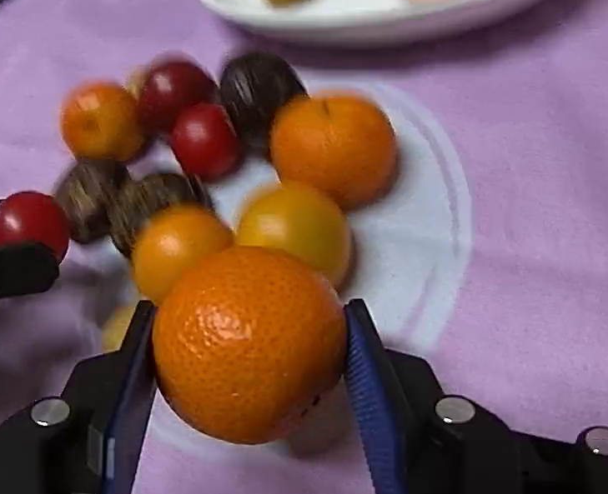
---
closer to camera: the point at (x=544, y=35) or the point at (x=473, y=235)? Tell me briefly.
Going with the point at (x=473, y=235).
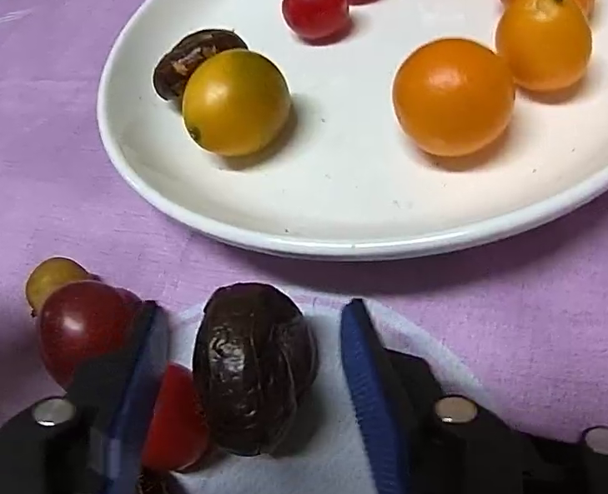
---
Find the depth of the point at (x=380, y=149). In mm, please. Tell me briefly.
Roughly 177 mm.
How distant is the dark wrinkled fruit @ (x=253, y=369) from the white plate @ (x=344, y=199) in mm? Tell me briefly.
I'd say 72 mm.
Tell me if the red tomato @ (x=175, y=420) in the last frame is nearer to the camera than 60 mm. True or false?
false
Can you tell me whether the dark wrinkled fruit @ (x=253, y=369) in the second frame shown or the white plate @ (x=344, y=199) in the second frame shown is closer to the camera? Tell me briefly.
The dark wrinkled fruit is closer to the camera.
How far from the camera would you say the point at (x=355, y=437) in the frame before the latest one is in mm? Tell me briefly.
140 mm, roughly.
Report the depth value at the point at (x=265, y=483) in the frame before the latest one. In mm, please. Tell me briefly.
139 mm, roughly.
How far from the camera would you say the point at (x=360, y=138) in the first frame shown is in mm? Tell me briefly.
Somewhere near 165 mm.
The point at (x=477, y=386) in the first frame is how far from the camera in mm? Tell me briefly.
It's about 135 mm away.
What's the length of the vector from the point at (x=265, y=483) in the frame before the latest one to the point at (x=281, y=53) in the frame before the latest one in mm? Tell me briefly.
Around 200 mm.
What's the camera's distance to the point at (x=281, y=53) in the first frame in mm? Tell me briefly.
It's about 247 mm away.
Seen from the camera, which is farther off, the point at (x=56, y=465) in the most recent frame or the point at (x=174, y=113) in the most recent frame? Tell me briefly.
The point at (x=174, y=113) in the most recent frame lies farther out.
